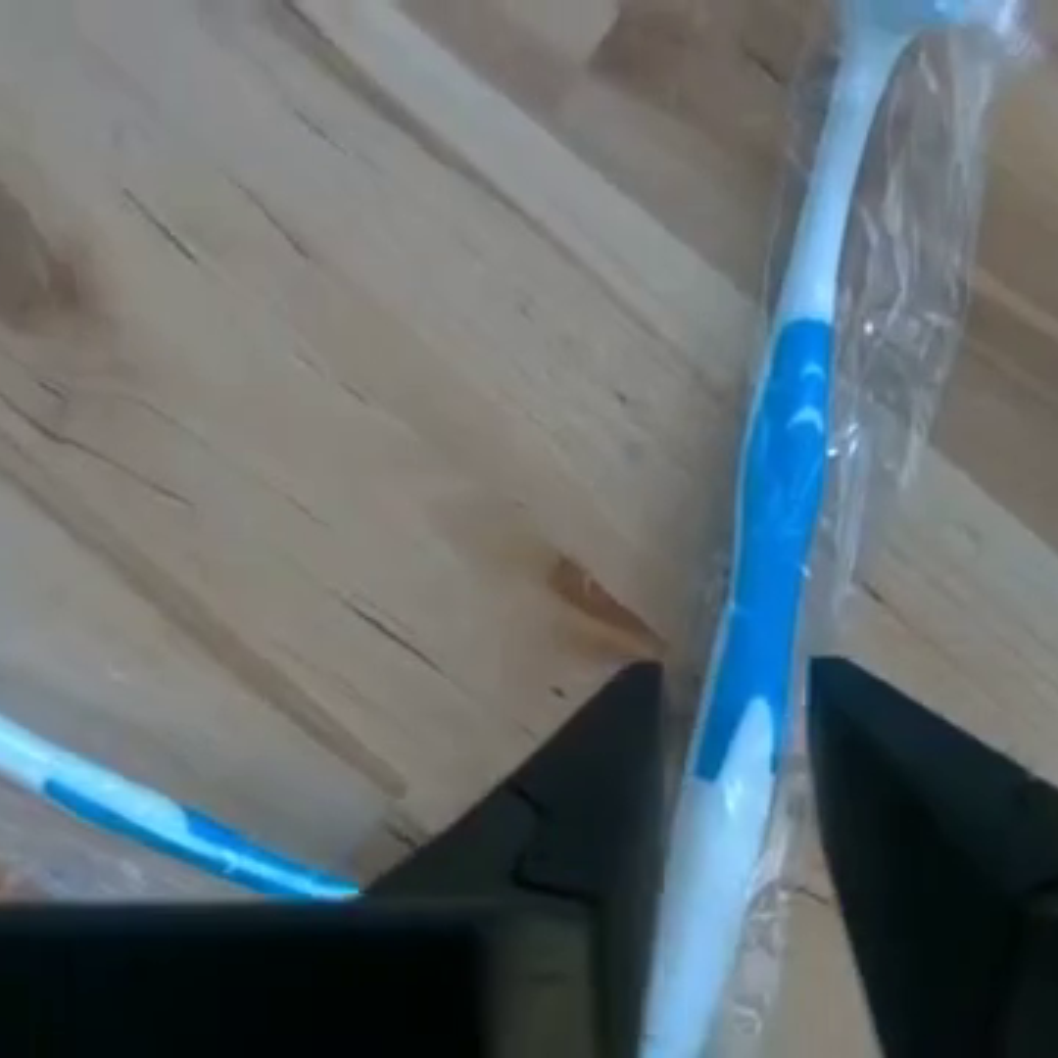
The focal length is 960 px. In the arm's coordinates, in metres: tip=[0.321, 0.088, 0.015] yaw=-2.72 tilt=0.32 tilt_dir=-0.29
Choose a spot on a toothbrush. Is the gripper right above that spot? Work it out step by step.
Toothbrush: at (89, 792)
Where the gripper would land: (772, 653)
Error right in the picture ≈ -0.109 m
Error up in the picture ≈ -0.031 m
Picture right, in the arm's axes = (cos(yaw), sin(yaw)) = (cos(-2.72), sin(-2.72)) = (-0.912, -0.409)
Picture up, in the arm's axes = (-sin(yaw), cos(yaw)) = (0.409, -0.912)
Move = error right · picture right + error up · picture up = -0.109 · (-0.912, -0.409) + (-0.031) · (0.409, -0.912) = (0.087, 0.073) m
Goal = tip + move = (0.321, 0.088) + (0.087, 0.073) = (0.408, 0.161) m
Distance to move = √(0.087² + 0.073²) = 0.114 m
Lined up (within 0.02 m)? 0.114 ≥ 0.02, so no
